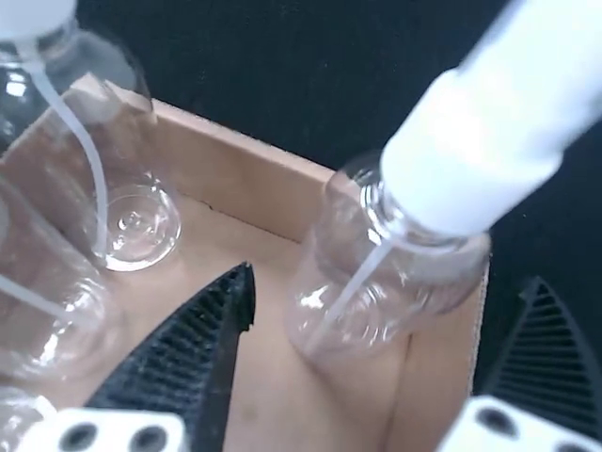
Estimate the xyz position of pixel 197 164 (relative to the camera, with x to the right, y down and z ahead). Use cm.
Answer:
(-3.8, -2.2, 16.4)

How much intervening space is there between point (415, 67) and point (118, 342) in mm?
203

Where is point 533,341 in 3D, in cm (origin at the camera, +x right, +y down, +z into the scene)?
(5.2, 2.6, 9.3)

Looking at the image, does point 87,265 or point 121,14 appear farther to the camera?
point 121,14

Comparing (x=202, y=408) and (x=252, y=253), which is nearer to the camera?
(x=202, y=408)

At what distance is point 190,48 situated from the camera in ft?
0.719

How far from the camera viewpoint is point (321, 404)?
16.1cm

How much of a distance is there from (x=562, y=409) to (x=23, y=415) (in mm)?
161

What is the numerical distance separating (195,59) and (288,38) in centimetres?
5.2

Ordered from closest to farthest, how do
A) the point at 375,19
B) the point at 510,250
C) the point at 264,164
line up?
the point at 264,164 → the point at 510,250 → the point at 375,19

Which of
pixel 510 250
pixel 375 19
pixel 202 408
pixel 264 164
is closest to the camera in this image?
pixel 202 408

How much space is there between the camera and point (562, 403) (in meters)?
0.078

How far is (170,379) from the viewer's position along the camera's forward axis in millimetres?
87

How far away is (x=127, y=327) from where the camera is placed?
165 mm

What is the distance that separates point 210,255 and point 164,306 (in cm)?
2.7

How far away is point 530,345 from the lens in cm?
9.2

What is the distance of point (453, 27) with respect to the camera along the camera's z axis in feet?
0.843

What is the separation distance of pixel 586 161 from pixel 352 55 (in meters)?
0.139

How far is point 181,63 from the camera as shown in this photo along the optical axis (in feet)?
0.704

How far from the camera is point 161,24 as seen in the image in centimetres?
22.3

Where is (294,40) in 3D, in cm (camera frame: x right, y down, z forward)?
(0.0, -9.7, 23.1)

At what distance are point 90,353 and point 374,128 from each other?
6.33 inches

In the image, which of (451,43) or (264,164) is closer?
(264,164)
